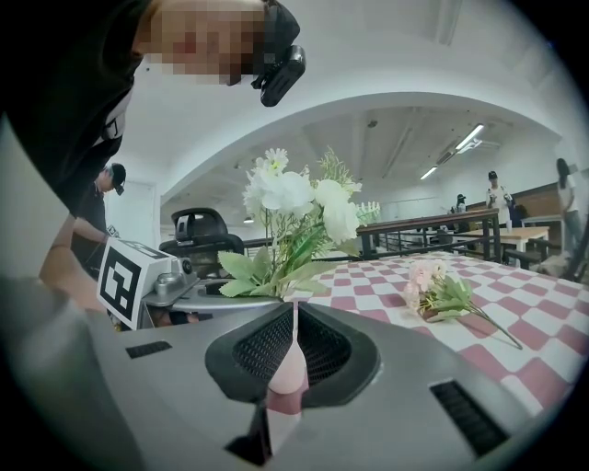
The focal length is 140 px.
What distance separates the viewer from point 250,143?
60.77 inches

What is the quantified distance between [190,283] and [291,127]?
5.804ft

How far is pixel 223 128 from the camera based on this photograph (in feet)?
5.156

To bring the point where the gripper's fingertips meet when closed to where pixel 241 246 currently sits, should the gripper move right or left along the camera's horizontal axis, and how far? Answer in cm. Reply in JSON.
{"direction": "left", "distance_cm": 25.9}

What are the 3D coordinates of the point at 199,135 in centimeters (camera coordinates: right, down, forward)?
(-165.6, -169.3, 180.8)

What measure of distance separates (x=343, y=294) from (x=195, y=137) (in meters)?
3.065

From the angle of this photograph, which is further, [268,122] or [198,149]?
[198,149]

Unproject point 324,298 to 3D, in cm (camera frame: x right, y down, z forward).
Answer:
(9.0, 20.3, 40.8)

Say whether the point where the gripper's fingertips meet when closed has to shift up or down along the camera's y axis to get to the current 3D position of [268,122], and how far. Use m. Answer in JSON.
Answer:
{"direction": "up", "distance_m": 1.281}

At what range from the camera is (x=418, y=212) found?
5.414 meters

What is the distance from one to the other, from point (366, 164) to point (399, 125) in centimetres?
229.4

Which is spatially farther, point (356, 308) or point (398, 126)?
point (398, 126)

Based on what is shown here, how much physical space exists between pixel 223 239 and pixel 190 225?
6.84 inches

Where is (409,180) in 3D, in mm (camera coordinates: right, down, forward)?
(5540, -2606, 5442)

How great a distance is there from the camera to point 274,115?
1252 mm

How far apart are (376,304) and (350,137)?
4.443 metres

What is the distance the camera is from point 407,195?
559.8cm

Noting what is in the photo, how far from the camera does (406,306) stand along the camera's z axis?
10.69 inches

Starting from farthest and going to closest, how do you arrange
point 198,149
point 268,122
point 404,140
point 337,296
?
point 404,140
point 198,149
point 268,122
point 337,296

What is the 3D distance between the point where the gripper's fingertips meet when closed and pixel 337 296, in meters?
0.361

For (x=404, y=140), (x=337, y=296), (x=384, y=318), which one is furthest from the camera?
(x=404, y=140)

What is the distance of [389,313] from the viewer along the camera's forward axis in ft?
0.879

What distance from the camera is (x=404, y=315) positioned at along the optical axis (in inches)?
9.45

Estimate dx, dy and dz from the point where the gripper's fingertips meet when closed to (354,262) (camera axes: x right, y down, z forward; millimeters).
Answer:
(382, 129, 728)

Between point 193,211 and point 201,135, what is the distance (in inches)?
88.53

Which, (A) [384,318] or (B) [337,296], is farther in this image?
(B) [337,296]

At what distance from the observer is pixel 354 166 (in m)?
5.015
